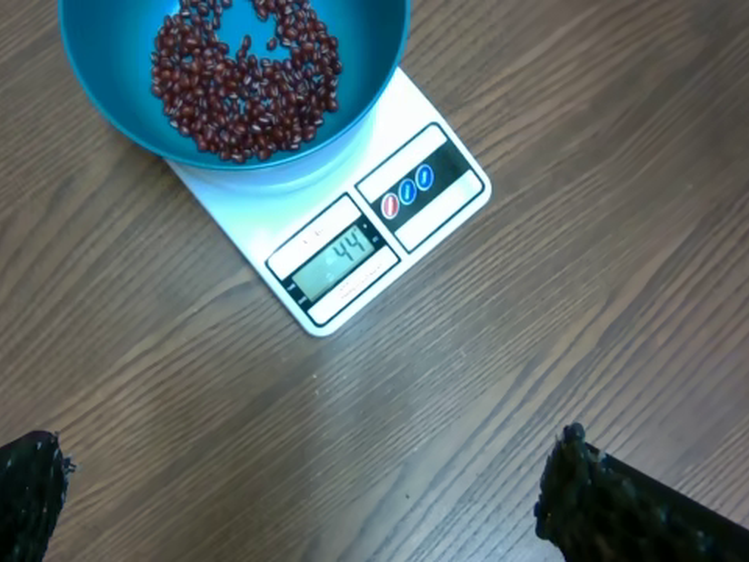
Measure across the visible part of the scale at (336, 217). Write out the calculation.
True size ≈ 15.1 cm
Edges: (244, 253), (428, 102)
Size in pixels = √((428 - 244)² + (253 - 102)²) = 238 px
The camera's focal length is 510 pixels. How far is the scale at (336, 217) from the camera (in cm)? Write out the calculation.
Depth = focal length · true size / size in pixels = 510 · 15.1 / 238 = 32.4 cm
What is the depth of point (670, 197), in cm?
34.5
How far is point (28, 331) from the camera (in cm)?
32.4
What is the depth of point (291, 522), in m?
0.32
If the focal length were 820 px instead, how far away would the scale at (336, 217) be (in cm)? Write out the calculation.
Depth = focal length · true size / size in pixels = 820 · 15.1 / 238 = 52.0 cm
